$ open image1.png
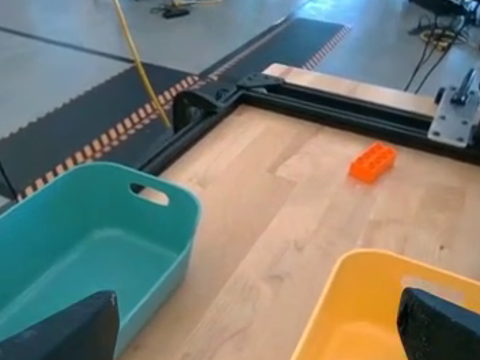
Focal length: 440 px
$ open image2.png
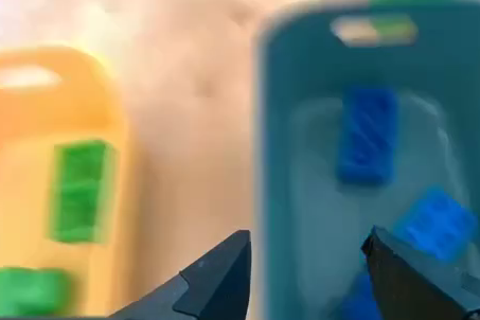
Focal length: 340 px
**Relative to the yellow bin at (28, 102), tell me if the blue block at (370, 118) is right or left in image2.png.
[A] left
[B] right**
[B] right

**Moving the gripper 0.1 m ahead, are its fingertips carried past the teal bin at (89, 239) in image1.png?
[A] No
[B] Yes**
[A] No

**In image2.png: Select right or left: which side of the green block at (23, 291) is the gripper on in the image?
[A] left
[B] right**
[B] right

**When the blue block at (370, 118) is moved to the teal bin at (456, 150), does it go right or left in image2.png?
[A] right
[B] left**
[A] right

